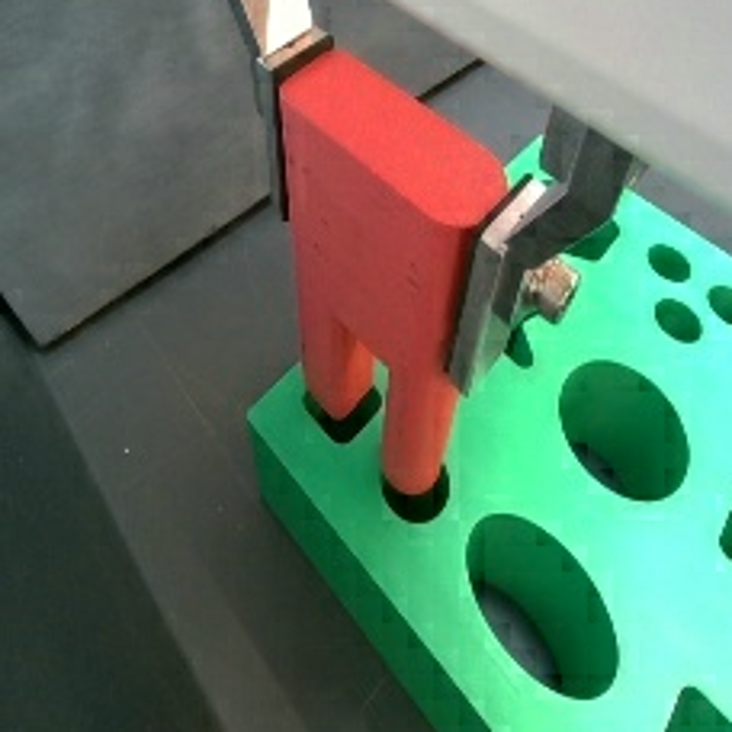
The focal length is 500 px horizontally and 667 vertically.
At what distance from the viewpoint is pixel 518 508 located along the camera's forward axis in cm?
19.3

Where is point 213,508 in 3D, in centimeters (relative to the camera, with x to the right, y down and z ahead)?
(-7.3, 5.2, 23.9)

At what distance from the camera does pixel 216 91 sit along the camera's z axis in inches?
12.64

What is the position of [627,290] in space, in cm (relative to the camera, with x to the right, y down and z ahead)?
(13.1, -2.8, 25.5)

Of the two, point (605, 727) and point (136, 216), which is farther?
point (136, 216)

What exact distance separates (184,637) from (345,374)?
113mm

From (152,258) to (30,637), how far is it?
20.5 centimetres

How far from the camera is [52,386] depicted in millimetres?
266

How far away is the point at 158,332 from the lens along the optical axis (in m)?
0.289

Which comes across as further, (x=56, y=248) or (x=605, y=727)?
(x=56, y=248)

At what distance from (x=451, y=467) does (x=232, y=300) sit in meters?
0.167

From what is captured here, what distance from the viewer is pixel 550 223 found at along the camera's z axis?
100 millimetres

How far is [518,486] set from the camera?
19.8 cm

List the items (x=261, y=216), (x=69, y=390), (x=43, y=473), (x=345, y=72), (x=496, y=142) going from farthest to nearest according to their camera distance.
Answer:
(x=496, y=142), (x=261, y=216), (x=69, y=390), (x=43, y=473), (x=345, y=72)

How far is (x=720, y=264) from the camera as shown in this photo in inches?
10.59

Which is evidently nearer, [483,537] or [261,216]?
[483,537]

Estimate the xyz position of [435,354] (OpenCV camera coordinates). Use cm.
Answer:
(1.9, -0.2, 13.7)

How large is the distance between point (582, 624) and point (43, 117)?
1.060 ft

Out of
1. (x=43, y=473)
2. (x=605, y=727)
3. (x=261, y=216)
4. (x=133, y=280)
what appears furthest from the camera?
(x=261, y=216)

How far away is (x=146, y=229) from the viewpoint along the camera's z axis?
0.985 feet

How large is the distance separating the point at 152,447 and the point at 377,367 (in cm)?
12.2

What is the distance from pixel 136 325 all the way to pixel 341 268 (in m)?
0.194

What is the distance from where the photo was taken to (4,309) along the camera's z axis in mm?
276
